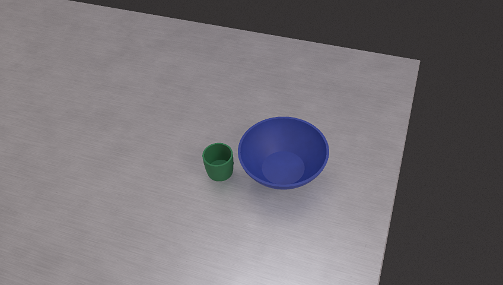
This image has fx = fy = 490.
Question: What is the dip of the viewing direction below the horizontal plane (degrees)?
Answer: 49°

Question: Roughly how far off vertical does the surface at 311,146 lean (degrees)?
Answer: 38°

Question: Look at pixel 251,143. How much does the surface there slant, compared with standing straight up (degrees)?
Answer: 34°

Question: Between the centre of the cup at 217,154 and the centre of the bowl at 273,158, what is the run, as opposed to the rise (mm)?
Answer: 110 millimeters

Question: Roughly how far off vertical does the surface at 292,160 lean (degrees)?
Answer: 90°

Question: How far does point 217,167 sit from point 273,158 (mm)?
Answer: 111 millimeters

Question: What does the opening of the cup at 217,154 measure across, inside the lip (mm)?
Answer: 46 millimeters

